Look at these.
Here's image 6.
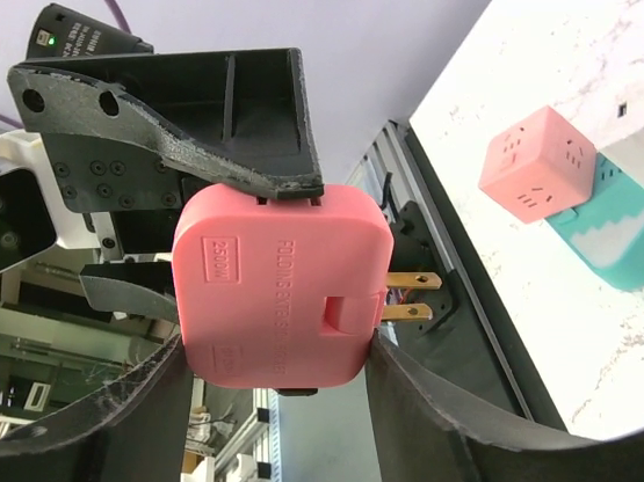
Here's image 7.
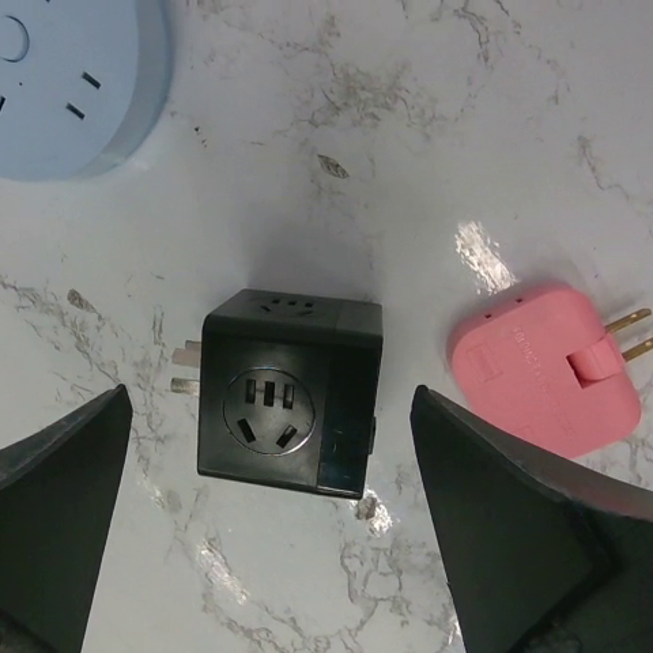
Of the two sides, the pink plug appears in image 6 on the right.
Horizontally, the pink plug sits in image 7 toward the right.
